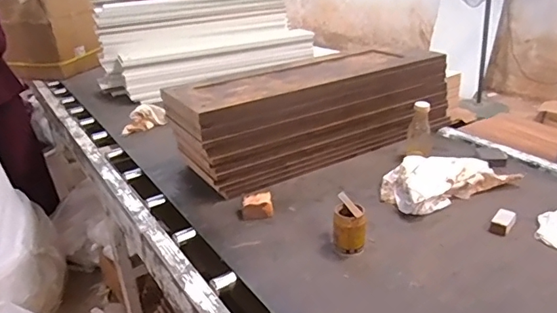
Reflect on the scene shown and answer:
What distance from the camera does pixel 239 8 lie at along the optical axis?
2.318 meters

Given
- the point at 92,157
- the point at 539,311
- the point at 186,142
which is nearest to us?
the point at 539,311

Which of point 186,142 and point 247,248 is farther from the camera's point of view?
point 186,142

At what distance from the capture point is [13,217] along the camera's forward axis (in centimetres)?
206.0

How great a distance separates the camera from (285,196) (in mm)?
1225

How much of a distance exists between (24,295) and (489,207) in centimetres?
182.6

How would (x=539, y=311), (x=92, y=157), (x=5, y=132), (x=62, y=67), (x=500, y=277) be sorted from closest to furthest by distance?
(x=539, y=311), (x=500, y=277), (x=92, y=157), (x=5, y=132), (x=62, y=67)

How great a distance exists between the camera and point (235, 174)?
1.220m

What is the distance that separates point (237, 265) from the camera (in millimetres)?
977

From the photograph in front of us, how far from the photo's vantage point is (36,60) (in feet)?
8.582

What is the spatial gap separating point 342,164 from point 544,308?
2.223ft

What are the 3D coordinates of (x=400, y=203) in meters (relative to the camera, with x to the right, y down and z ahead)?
(0.292, 0.113, 1.122)

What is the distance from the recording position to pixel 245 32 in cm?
227.0

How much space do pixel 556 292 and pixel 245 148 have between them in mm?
748

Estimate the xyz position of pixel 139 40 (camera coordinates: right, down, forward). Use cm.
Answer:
(-63.9, -53.4, 214.8)

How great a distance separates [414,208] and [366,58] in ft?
2.121

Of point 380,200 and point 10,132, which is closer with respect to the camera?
point 380,200

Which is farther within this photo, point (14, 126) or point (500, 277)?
point (14, 126)

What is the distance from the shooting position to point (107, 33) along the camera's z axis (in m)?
2.120

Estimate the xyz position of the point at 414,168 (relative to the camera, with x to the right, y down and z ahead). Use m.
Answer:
(0.342, 0.030, 1.180)

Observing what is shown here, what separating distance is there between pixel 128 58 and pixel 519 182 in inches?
65.31

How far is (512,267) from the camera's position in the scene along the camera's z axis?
0.930 metres

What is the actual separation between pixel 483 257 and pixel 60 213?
2130mm
